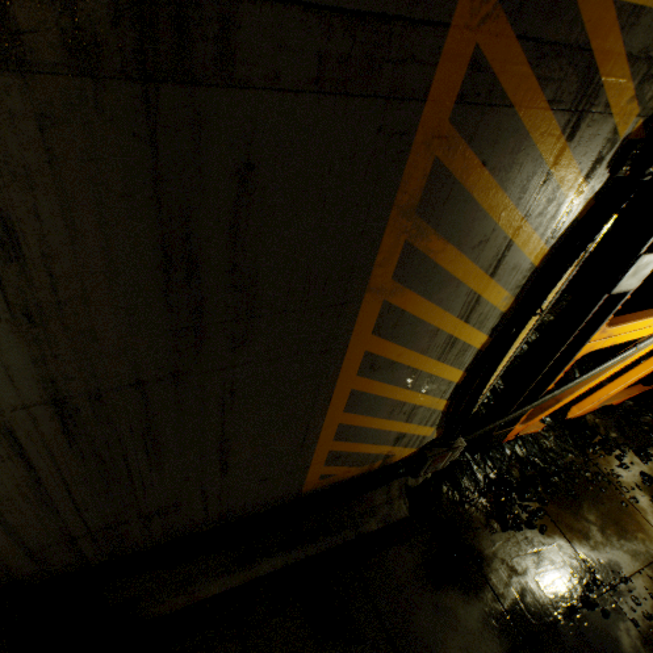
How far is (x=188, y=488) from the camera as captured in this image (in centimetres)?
350

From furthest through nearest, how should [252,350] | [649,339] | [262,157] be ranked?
1. [649,339]
2. [252,350]
3. [262,157]

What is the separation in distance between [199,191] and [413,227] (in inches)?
50.4

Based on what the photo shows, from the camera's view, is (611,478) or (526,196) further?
(611,478)

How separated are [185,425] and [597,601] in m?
5.74

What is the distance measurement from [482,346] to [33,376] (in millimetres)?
3514

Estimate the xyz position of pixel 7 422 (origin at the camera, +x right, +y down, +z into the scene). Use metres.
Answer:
(-1.74, 0.53, 2.22)

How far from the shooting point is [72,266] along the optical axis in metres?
1.81

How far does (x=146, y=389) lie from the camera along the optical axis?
8.20ft

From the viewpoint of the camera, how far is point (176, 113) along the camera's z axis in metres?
1.60

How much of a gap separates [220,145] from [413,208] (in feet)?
3.80

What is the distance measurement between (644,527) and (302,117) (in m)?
7.56

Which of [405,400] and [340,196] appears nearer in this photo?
[340,196]

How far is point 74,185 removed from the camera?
161 centimetres

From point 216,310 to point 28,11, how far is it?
1384mm

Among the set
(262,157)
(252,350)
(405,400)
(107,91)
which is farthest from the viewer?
(405,400)

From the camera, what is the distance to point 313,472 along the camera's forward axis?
434 cm

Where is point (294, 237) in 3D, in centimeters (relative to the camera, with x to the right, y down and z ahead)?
(-17, -46, 222)

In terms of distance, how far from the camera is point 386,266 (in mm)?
2672

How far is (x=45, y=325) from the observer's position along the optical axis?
1939 mm

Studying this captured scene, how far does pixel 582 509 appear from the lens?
246 inches

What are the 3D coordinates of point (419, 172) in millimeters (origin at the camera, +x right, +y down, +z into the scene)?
(491, -810, 2287)

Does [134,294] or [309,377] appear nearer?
[134,294]
